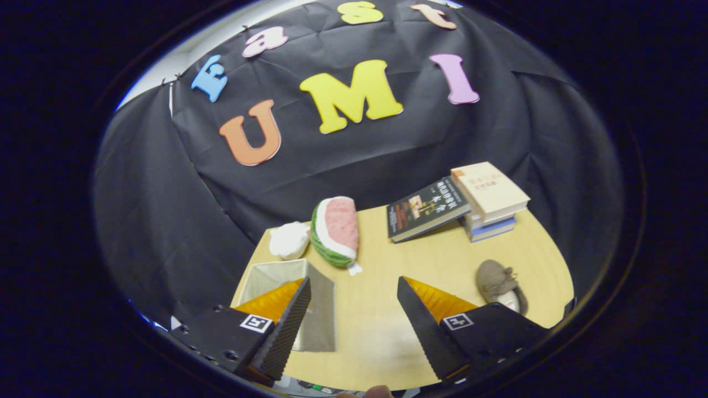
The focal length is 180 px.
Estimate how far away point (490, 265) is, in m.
0.324
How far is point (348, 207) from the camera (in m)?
0.619
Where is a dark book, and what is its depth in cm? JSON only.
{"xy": [436, 205], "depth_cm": 51.4}
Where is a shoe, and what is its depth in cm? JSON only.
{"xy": [498, 282], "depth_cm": 26.2}
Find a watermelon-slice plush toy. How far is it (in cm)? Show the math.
Location: (335, 225)
Edges: (310, 231), (358, 231)
Size in pixels = 358 - 310 = 48 px
Real size ≈ 14.6 cm
Distance from the camera = focal length × real size / size in pixels = 180 × 14.6 / 48 = 54.8 cm
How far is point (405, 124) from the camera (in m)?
0.655
